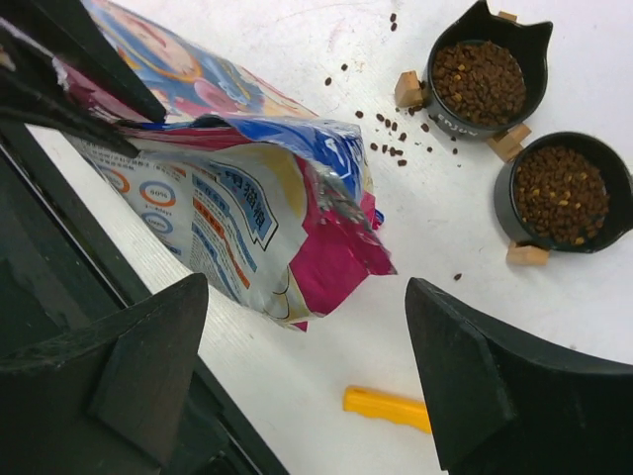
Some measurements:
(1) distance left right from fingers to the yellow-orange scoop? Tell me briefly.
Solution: Probably 5.9 cm right.
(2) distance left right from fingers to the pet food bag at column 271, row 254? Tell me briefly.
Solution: 1.8 cm left.
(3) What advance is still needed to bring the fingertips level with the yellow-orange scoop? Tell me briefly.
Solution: About 4.1 cm, forward only.
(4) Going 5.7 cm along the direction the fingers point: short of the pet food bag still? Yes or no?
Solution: no
